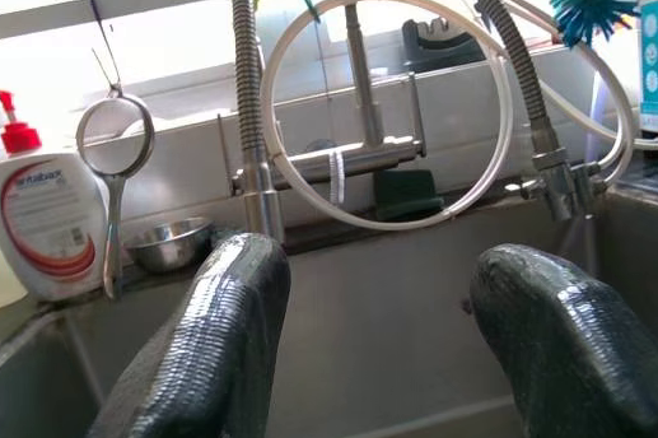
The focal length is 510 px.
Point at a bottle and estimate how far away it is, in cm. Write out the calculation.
Location: (43, 197)
Endpoints: (21, 122), (71, 296)
Size in pixels = √((71 − 21)² + (296 − 122)²) = 181 px
Real size ≈ 16.5 cm
Depth = focal length × real size / size in pixels = 510 × 16.5 / 181 = 46.5 cm
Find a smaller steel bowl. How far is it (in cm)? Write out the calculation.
Location: (173, 246)
Endpoints: (133, 259), (211, 232)
Size in pixels = √((211 − 133)² + (259 − 232)²) = 83 px
Real size ≈ 7.7 cm
Depth = focal length × real size / size in pixels = 510 × 7.7 / 83 = 47.3 cm
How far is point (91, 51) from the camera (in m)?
0.504
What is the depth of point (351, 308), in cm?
51.4
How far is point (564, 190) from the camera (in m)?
0.378
